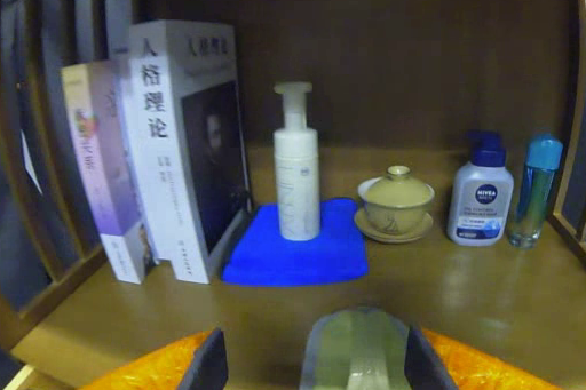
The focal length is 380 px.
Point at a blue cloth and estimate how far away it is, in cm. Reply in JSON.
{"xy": [274, 262], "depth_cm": 33.8}
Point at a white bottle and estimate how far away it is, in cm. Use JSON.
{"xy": [482, 190], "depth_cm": 35.2}
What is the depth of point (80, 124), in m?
0.26
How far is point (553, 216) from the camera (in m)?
0.41
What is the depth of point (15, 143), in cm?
23.7
